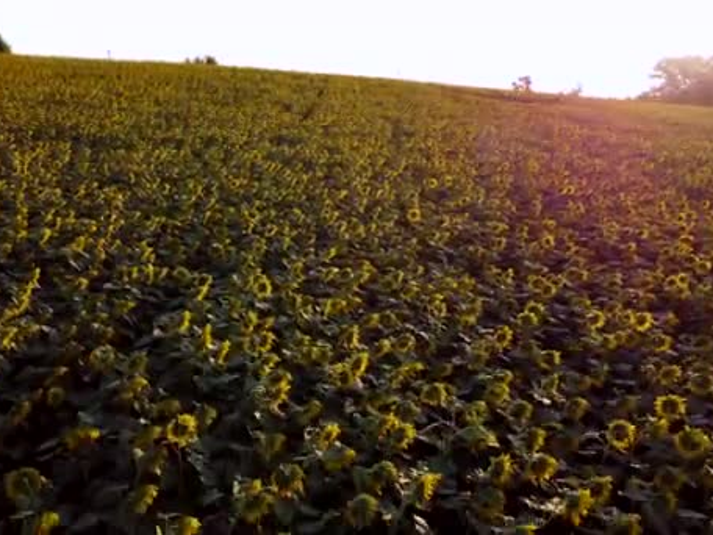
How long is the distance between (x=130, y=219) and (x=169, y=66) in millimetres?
20680

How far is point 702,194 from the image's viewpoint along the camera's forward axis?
976 cm

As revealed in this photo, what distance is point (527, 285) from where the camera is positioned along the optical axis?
5437 millimetres

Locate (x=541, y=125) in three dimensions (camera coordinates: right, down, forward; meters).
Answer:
(4.07, -3.11, 17.22)

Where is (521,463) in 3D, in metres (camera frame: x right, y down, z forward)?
(0.65, 0.78, 3.11)

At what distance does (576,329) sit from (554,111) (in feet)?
58.7

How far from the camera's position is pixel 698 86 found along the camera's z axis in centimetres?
4791

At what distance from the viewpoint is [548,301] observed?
5257 millimetres

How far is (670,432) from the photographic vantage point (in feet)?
12.0

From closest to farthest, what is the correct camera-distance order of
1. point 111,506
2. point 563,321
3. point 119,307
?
point 111,506
point 119,307
point 563,321

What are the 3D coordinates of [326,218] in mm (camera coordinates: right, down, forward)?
(-266, -428, 6745)

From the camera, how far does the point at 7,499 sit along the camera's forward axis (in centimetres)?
278

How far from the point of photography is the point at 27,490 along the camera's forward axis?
2600 mm

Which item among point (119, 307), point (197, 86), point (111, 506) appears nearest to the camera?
point (111, 506)

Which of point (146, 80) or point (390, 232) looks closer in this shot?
point (390, 232)

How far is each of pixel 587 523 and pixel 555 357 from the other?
1.25 m

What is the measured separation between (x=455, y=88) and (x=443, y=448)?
25799mm

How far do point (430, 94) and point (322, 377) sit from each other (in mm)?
20764

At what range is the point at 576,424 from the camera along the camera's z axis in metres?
3.57

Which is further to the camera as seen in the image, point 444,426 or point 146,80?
point 146,80

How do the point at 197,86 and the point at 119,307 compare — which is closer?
the point at 119,307

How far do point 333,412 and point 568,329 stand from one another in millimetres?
2019

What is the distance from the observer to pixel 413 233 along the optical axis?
6769 millimetres
